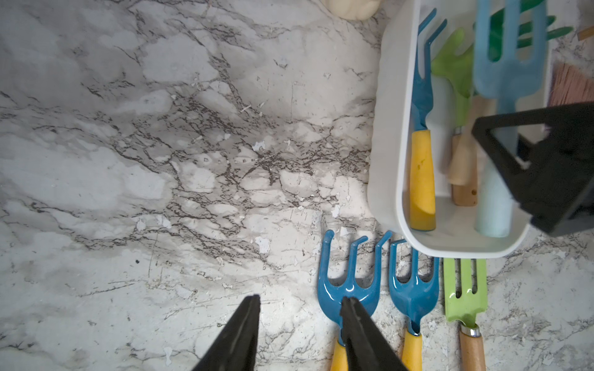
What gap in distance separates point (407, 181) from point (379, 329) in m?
0.166

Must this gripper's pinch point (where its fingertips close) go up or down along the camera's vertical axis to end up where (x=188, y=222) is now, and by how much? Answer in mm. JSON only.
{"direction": "up", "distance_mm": 23}

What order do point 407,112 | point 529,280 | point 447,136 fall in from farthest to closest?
point 529,280
point 447,136
point 407,112

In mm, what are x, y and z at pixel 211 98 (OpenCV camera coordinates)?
(-80, -77, 188)

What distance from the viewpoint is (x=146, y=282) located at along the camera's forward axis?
0.595 feet

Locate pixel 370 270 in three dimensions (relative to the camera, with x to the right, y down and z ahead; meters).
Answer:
(0.081, 0.087, 0.238)

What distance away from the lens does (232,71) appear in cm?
19.2

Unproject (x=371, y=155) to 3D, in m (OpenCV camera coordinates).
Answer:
(0.075, -0.033, 0.217)

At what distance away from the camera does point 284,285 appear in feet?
0.700

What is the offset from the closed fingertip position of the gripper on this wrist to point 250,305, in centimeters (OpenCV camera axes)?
(-2.1, -0.5, -0.8)

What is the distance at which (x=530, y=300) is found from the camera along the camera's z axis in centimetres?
31.0

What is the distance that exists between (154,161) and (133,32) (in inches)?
3.94

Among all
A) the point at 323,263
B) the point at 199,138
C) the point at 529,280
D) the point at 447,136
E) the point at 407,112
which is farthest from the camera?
the point at 529,280

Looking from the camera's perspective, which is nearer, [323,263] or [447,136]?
[323,263]

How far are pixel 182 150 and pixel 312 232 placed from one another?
0.143 meters

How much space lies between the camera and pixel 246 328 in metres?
0.077

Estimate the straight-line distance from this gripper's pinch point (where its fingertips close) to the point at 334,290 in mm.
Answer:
139

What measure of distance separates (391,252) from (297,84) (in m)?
0.200

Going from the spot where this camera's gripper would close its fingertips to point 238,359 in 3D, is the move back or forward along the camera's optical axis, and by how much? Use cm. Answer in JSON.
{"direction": "back", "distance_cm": 2.6}

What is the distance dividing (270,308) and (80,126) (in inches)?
8.66

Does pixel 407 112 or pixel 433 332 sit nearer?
pixel 407 112

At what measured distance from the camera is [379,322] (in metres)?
0.244

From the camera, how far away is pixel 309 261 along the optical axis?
8.61 inches

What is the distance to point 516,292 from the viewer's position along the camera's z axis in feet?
0.990

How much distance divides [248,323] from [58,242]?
0.623 feet

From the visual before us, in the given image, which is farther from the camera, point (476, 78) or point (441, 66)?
point (441, 66)

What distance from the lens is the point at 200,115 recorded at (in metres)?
0.187
